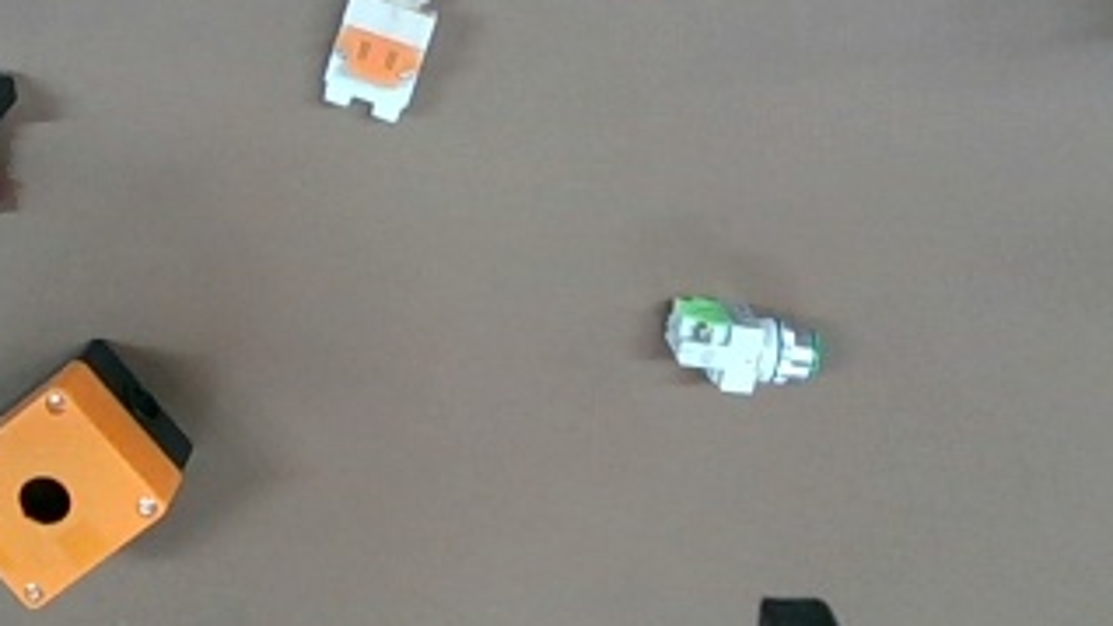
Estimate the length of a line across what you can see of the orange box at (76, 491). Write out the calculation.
True span ≈ 7.5 cm
Edges: (7, 409), (122, 545)
Apparent span = √((122 − 7)² + (545 − 409)²) = 178 px
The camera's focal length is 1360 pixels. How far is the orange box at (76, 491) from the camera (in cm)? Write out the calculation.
Depth = focal length × true span / apparent span = 1360 × 7.5 / 178 = 57.3 cm
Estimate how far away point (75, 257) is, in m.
0.610
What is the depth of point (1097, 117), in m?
0.594
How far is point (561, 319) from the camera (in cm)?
61.3
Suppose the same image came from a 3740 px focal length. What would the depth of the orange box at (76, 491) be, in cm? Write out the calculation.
Depth = focal length × true span / apparent span = 3740 × 7.5 / 178 = 157.6 cm
